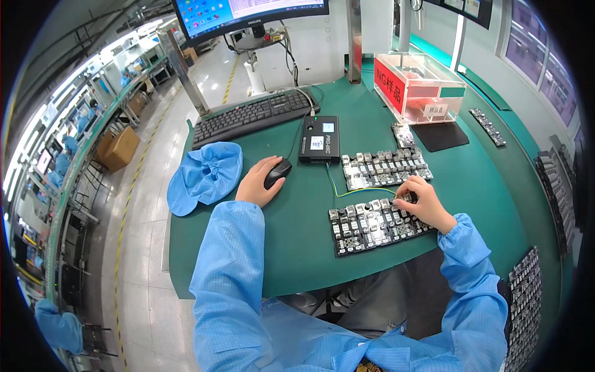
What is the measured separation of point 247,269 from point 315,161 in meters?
0.290

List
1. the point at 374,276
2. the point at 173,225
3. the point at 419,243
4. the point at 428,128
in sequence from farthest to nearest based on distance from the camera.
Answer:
the point at 374,276
the point at 428,128
the point at 173,225
the point at 419,243

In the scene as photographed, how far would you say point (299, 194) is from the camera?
43.8 cm

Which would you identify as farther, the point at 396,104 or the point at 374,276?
the point at 374,276

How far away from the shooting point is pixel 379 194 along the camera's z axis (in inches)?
15.33

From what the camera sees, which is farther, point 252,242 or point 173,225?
point 173,225

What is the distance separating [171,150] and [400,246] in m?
2.289

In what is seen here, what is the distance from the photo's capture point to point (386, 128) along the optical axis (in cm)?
50.5

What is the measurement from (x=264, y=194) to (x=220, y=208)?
0.101 metres

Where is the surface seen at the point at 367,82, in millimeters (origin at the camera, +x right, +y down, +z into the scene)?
(308, -439, 697)

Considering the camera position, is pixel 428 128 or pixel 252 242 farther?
pixel 428 128

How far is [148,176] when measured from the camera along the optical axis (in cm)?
161.5

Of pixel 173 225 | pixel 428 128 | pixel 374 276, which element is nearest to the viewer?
pixel 173 225

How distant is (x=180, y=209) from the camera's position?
45.4cm

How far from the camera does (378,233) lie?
1.136ft

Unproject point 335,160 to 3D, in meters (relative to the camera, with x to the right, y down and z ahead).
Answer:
(0.094, -0.057, 0.450)

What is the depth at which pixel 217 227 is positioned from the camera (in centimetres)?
35.9

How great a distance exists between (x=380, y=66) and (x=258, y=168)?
0.537 m

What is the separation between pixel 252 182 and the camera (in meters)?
0.407

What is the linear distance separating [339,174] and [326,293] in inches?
29.17

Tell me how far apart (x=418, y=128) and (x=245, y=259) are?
0.612 m

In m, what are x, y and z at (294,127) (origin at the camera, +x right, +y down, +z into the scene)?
(-0.003, -0.165, 0.538)

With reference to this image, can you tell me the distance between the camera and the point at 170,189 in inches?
18.62
